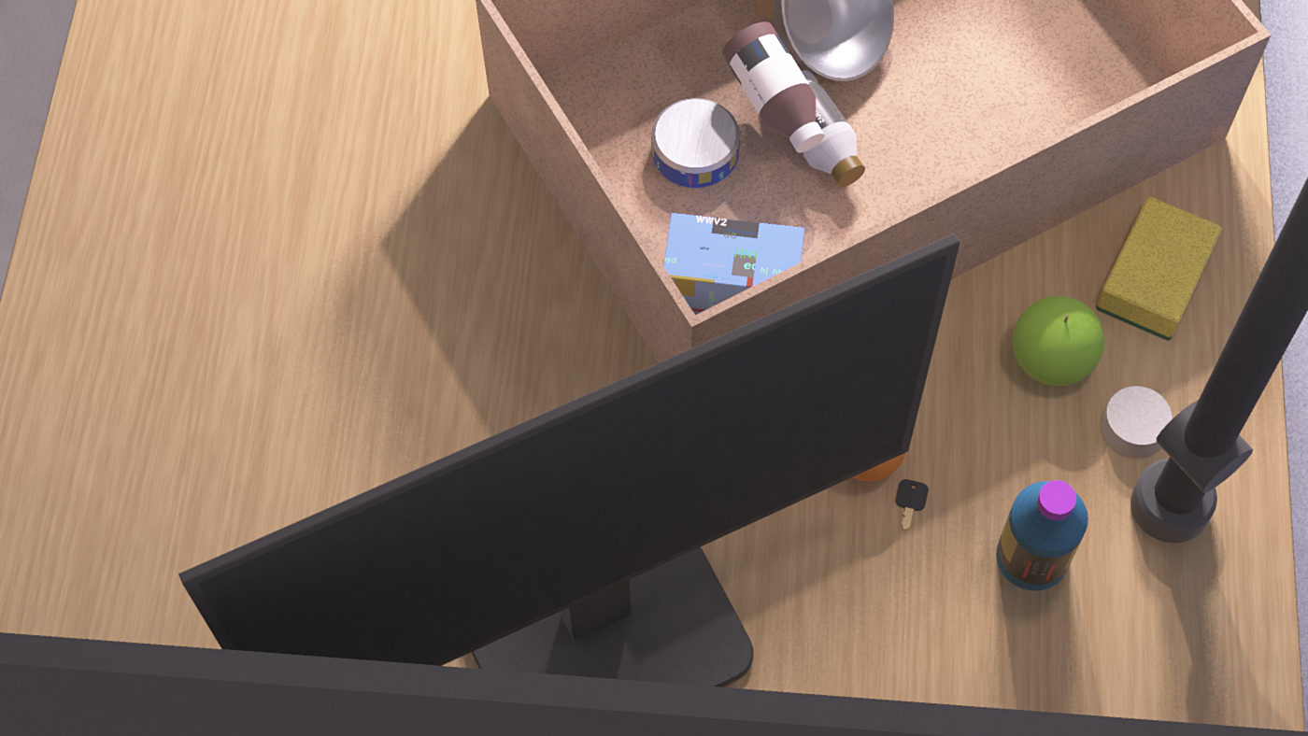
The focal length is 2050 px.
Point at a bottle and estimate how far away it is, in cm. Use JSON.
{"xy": [1042, 535], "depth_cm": 170.0}
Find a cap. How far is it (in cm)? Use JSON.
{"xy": [1135, 420], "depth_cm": 183.1}
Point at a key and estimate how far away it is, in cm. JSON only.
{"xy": [911, 499], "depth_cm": 182.5}
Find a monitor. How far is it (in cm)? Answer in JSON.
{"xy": [601, 504], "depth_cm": 150.3}
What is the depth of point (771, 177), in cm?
197.6
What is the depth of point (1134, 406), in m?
1.84
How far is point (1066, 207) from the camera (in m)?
1.93
